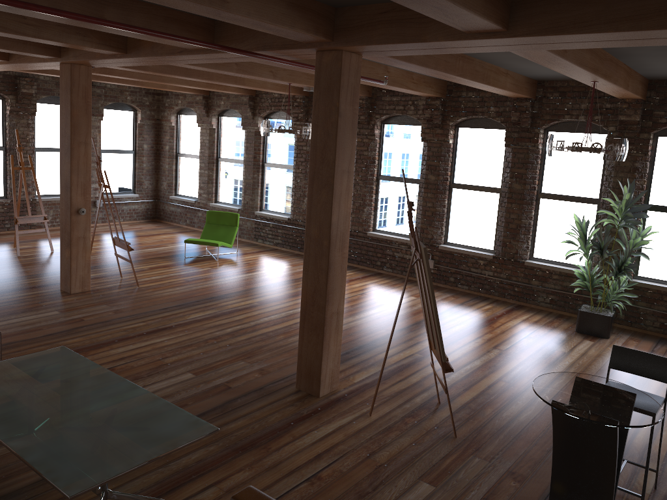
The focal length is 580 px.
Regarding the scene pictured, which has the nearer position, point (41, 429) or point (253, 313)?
point (41, 429)

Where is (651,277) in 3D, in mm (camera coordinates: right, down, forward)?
(4381, 741, 7961)

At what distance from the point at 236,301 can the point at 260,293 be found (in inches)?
21.6

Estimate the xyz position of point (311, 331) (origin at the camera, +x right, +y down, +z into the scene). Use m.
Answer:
(-0.20, 0.99, 5.25)

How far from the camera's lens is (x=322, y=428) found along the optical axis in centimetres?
471

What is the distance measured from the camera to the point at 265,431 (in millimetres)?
4609

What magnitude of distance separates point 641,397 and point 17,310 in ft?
22.2

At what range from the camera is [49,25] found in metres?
5.75

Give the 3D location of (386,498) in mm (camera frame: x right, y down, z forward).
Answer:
(354, 1835, 3847)

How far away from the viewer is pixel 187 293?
833 centimetres

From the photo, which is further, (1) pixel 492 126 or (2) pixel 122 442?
(1) pixel 492 126

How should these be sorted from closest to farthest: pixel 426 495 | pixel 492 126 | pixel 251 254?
pixel 426 495
pixel 492 126
pixel 251 254

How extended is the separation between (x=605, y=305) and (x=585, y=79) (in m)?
3.67

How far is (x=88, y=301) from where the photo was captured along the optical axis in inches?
300

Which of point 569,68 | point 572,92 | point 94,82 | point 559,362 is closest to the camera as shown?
point 569,68

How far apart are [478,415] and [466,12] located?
3463mm

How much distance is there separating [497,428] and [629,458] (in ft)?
3.34

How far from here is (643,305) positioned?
7884 mm

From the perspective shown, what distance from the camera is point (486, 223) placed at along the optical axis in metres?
9.37

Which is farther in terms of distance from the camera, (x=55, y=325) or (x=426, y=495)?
(x=55, y=325)

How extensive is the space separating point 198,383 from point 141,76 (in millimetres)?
6379

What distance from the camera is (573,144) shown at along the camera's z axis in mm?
5900

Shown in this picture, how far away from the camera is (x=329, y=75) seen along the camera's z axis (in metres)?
4.91
